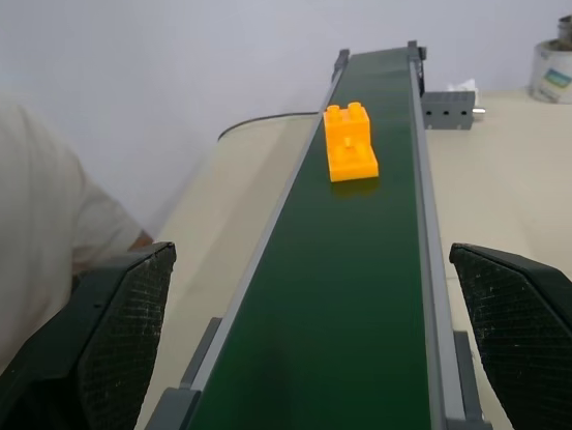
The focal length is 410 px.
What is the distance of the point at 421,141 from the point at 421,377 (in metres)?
0.199

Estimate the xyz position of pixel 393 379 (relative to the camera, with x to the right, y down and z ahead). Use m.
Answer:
(0.033, 0.051, 0.126)

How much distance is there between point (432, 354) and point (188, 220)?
1.085 feet

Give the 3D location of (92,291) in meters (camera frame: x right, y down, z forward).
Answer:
(-0.034, 0.013, 0.070)

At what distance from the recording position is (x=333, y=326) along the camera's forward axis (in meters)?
0.150

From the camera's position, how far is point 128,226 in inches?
25.82

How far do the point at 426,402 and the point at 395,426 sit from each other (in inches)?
0.49

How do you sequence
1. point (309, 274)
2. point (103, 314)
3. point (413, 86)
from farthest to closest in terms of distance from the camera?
point (413, 86) → point (309, 274) → point (103, 314)

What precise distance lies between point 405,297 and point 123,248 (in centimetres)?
57.7

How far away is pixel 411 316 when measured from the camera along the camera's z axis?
0.148 m

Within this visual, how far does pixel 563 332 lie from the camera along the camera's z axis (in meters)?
0.065

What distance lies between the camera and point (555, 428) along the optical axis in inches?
2.61

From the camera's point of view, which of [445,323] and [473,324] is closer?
[473,324]

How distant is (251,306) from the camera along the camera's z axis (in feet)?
0.547

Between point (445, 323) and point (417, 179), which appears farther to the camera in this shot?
point (417, 179)

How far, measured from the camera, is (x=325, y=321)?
152mm

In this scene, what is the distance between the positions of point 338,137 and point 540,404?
197mm

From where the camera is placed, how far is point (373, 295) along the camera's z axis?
160 mm

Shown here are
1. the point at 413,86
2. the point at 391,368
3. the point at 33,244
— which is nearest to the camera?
the point at 391,368

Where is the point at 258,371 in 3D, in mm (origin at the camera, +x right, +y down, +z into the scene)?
(-10, 53, 138)

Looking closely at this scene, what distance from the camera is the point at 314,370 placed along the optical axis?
13.4cm

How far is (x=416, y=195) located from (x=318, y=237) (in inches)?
2.34

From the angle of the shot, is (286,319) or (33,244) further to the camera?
(33,244)
